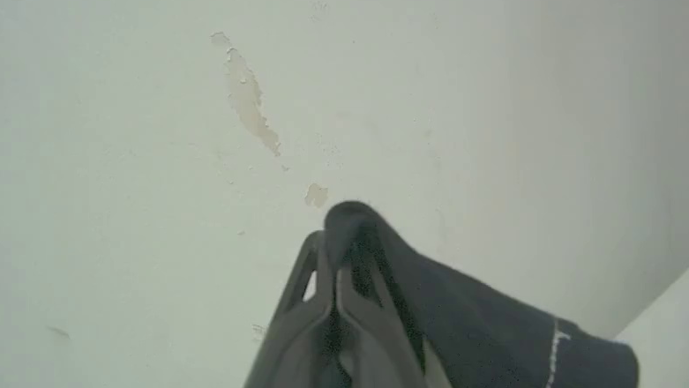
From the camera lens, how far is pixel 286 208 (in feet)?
1.222

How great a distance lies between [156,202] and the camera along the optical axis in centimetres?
34.0

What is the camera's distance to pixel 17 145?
12.18 inches

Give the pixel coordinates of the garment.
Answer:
[490,350]

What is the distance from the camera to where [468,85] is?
43.1 centimetres

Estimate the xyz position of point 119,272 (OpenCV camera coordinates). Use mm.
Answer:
(-169, 60, 328)

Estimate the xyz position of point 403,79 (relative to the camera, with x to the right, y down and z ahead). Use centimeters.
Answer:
(5.5, -10.8, 40.8)

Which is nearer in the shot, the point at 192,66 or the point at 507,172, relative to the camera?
the point at 192,66

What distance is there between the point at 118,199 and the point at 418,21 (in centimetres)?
30.8

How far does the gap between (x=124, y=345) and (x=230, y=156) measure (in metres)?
0.162

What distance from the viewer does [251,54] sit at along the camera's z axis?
362 mm

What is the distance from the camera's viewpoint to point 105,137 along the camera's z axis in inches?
12.96

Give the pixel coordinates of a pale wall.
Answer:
(49, 95)

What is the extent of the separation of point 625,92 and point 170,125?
1.550 feet

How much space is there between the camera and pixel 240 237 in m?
0.359

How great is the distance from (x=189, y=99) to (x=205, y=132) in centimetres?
3.0

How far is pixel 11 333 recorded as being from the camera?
30.0 cm

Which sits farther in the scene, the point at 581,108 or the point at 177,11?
the point at 581,108
